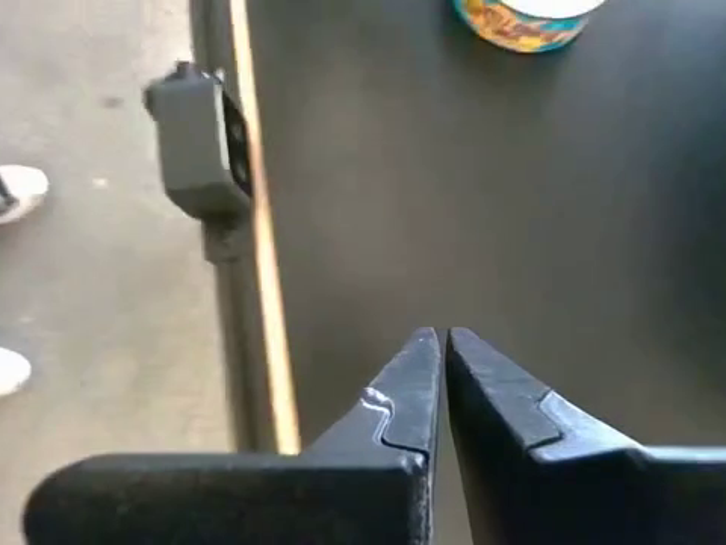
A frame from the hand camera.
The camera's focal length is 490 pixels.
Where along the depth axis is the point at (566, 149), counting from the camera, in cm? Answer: It's roughly 25.7 centimeters from the lens.
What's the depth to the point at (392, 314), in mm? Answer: Somewhere near 240 millimeters.
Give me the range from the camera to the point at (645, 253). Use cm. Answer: Around 24.8 centimeters.
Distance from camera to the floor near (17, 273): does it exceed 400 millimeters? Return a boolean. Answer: true
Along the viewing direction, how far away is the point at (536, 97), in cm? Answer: Estimated at 26.1 centimeters.
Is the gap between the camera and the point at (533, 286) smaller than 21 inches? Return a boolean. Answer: true
